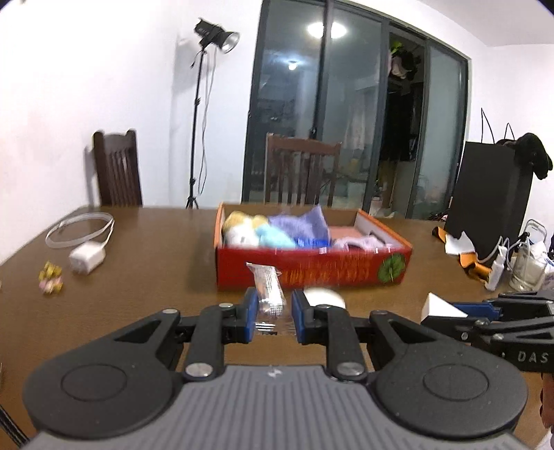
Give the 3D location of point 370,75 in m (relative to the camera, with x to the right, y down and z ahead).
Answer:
(0.858, -1.418, 1.927)

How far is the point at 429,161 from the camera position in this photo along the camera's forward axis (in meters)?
2.277

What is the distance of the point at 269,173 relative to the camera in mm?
1331

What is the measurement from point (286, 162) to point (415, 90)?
239.1 centimetres

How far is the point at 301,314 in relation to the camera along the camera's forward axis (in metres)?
0.109

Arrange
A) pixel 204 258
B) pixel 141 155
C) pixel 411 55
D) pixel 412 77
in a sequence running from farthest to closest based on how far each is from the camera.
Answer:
pixel 412 77 → pixel 411 55 → pixel 141 155 → pixel 204 258

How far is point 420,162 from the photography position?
7.429 ft

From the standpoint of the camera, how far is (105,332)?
9.59 inches

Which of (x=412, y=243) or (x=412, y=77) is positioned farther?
(x=412, y=77)

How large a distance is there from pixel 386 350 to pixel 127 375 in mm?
76

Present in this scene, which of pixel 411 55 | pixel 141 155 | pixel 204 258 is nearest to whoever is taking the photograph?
pixel 204 258

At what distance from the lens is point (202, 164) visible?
1891mm

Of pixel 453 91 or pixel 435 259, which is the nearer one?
pixel 435 259

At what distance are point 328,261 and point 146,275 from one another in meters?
0.284

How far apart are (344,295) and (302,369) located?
34.1 centimetres

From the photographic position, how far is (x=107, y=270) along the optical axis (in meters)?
0.365

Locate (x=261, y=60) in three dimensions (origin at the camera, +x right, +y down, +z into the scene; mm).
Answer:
(-119, -1369, 1734)

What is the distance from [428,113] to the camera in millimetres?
2066

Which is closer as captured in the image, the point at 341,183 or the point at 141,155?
the point at 141,155

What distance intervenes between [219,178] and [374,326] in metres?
1.997

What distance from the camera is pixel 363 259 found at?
38.3cm

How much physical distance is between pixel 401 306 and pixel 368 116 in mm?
2161

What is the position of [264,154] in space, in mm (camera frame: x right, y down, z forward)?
(-98, -648, 2086)
